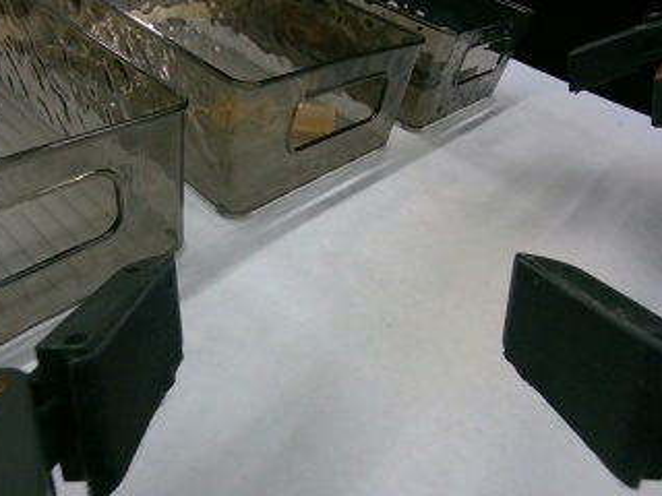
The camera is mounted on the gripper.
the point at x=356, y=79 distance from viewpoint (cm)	24.5
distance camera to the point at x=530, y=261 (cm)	9.2
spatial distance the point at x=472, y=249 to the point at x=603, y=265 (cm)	8.6
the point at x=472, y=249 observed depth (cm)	26.5
